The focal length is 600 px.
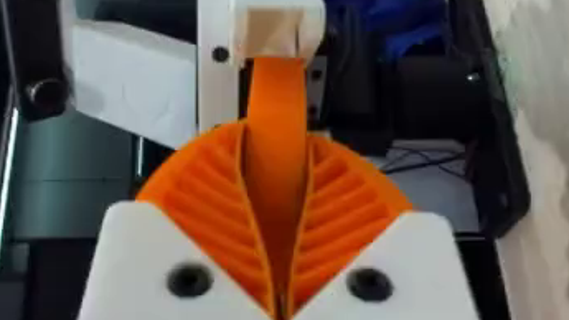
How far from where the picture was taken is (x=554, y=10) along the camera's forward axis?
0.347 metres

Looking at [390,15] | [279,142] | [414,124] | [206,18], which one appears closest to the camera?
[279,142]

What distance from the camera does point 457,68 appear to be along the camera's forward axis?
430 millimetres

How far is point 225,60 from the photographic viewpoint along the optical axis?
27.1cm

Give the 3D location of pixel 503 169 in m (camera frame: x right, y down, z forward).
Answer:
(0.143, 0.005, 0.401)

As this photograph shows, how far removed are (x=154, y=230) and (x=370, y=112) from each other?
293 mm

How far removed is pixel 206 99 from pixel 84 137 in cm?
326.7

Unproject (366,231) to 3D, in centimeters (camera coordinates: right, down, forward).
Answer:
(1.7, 1.5, 13.1)

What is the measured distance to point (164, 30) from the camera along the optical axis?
34.4cm

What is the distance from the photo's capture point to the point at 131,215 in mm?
128

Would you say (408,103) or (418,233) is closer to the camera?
(418,233)

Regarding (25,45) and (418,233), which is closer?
(418,233)

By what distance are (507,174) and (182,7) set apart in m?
0.231

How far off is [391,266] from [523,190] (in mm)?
302

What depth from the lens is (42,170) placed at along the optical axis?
3.296m

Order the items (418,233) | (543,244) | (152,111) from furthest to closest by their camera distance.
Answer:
(543,244)
(152,111)
(418,233)

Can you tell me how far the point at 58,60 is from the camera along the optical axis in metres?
0.335

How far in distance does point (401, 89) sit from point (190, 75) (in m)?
0.177

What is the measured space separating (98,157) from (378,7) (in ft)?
7.656

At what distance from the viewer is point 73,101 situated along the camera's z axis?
34.6 centimetres

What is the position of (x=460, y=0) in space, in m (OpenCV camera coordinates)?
(0.137, -0.124, 0.467)

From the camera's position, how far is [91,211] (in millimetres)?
3270

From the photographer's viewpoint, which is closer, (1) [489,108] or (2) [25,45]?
(2) [25,45]
